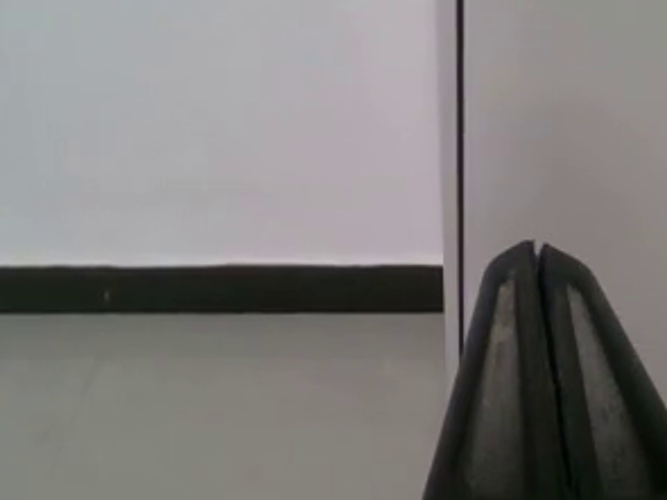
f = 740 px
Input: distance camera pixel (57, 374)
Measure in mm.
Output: 716 millimetres.
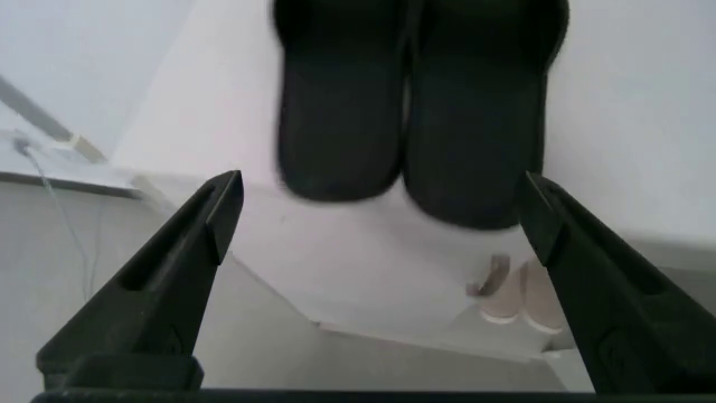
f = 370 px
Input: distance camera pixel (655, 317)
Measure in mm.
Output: 69 millimetres.
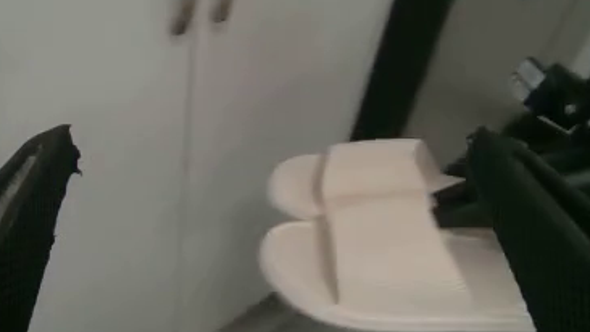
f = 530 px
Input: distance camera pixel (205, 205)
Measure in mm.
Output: 371 millimetres.
